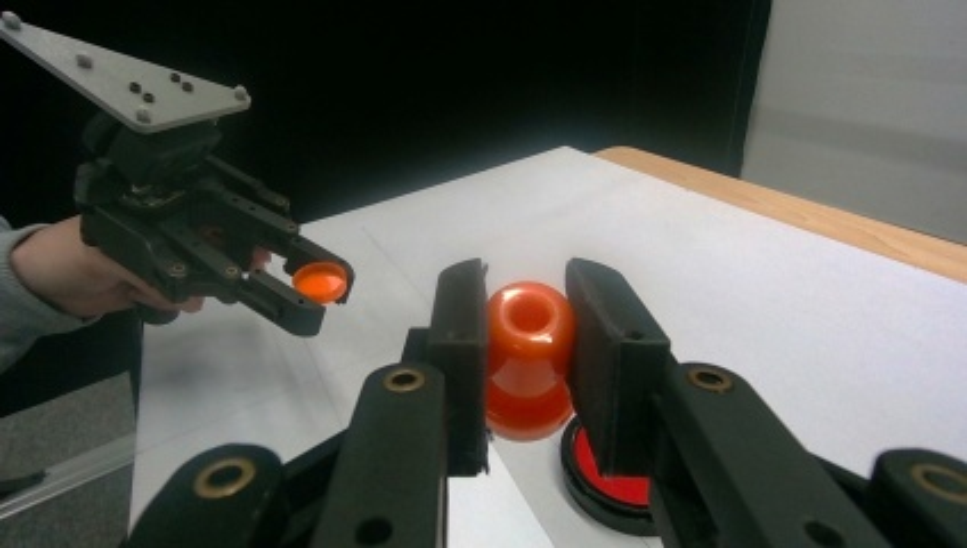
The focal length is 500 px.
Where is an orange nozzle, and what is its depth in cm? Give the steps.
Position in the image: (320, 281)
Edge pixels: (293, 283), (347, 283)
Apparent size = 347 - 293 = 54 px
Physical size ≈ 2.7 cm
Distance from the camera = focal length × physical size / apparent size = 500 × 2.7 / 54 = 25.0 cm
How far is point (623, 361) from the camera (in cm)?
7.3
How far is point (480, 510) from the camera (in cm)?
23.0
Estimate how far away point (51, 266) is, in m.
0.255
